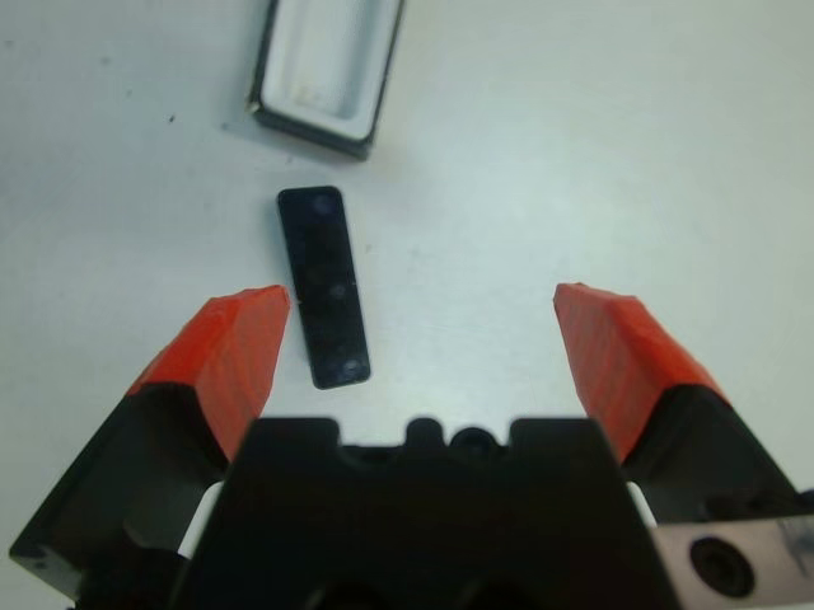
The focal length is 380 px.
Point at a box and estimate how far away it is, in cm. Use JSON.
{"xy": [327, 70], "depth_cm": 16.3}
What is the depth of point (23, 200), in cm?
14.7
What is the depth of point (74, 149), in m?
0.147
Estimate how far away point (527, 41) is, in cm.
18.4
